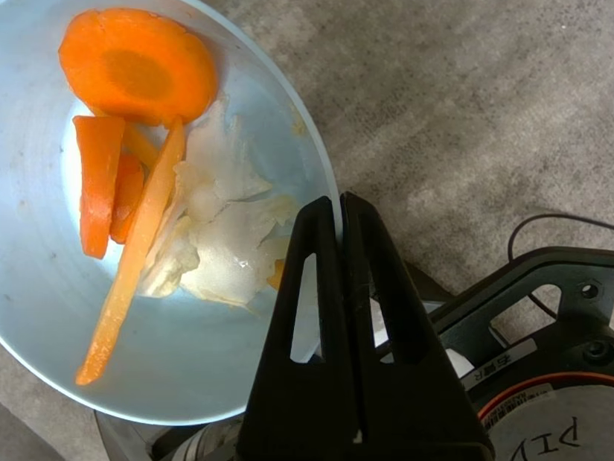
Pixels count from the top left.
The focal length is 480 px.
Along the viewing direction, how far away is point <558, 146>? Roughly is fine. Point <558, 146> lies at roughly 68 centimetres from the camera.
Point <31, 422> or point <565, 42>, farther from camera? Measured from the camera, the farther of point <31, 422> and point <565, 42> is point <31, 422>.
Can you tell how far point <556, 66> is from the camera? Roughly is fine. Point <556, 66> appears at a camera distance of 64 centimetres.
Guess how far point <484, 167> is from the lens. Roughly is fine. The distance between the lens and point <484, 167> is 70 centimetres.
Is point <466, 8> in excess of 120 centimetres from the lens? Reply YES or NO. NO.
